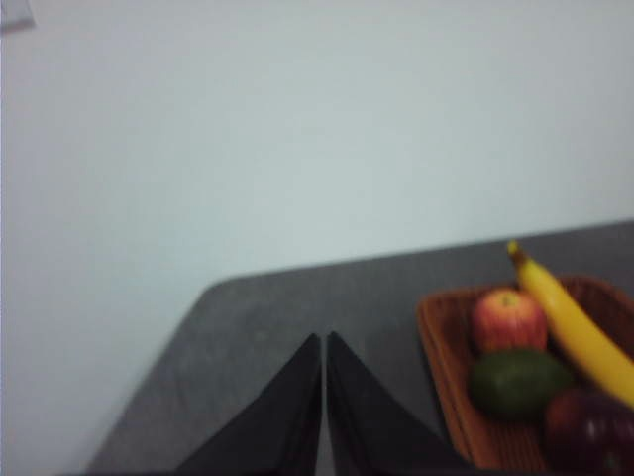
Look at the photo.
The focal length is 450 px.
Question: How far is pixel 458,413 to pixel 449,142 (centimeters)?
Answer: around 46.8 centimeters

Question: So is pixel 250,43 further from the camera than 150 centimeters, would you say? (Y/N)
Answer: N

Question: Measure pixel 35,225 to pixel 202,191, straight line. [centimeters]
Answer: around 28.5 centimeters

Question: What's the range from the camera to pixel 133,363 (centimeters)?
Answer: around 84.2 centimeters

Question: How far is pixel 250,43 from pixel 580,116 (centimeters)?
Answer: around 50.0 centimeters

Question: Work out how far pixel 202,191 is from the camera's viewpoint. [centimeters]
Answer: around 72.6 centimeters

Question: How far is pixel 449,142 from me, looking through this camera (centimeters)?
Answer: around 69.3 centimeters

